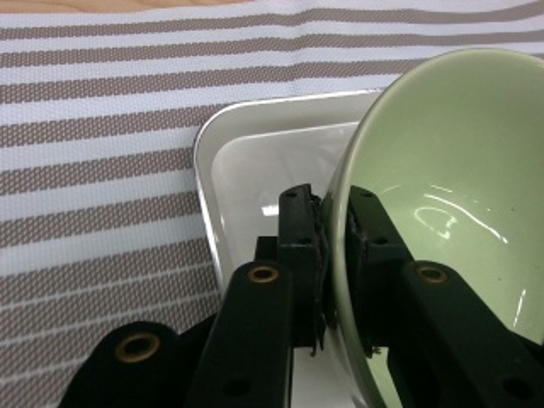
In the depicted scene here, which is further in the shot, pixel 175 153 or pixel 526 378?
pixel 175 153

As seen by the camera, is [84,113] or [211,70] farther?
[211,70]

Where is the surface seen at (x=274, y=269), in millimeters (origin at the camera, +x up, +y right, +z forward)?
(-13, 1, 72)

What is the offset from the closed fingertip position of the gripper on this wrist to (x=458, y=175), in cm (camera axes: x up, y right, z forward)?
(1.9, 5.7, 2.6)

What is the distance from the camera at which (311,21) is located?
9.06 inches

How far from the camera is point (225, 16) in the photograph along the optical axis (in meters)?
0.223

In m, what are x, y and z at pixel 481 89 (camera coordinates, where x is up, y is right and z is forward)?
(0.034, 0.062, 0.105)

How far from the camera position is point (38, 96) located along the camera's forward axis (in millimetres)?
177

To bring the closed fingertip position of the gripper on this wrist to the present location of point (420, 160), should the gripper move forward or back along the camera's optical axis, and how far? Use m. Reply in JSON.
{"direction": "forward", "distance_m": 0.028}

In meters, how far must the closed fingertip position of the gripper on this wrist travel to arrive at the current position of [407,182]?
0.060

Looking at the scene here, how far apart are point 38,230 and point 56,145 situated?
4.0 centimetres

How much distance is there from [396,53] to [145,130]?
0.162 m

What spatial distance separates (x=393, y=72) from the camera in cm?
22.4

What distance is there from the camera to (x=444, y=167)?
13.9 cm

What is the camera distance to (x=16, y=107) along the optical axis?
172mm

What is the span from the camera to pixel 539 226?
12.5 centimetres

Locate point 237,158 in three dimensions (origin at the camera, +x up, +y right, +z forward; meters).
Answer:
(0.022, -0.016, 0.180)

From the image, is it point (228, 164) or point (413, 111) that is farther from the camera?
point (228, 164)

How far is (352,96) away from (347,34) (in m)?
0.062

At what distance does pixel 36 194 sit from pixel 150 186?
0.149ft

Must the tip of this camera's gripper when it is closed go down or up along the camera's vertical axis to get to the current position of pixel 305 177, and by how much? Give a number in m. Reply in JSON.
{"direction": "up", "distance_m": 0.021}

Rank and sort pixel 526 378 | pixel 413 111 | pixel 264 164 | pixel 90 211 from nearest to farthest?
1. pixel 526 378
2. pixel 413 111
3. pixel 90 211
4. pixel 264 164

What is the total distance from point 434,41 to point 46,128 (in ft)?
0.772

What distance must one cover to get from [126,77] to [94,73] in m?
0.015

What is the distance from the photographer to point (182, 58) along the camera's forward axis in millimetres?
201

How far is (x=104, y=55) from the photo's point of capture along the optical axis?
19.4 cm

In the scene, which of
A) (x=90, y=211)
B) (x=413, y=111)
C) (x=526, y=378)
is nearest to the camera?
(x=526, y=378)
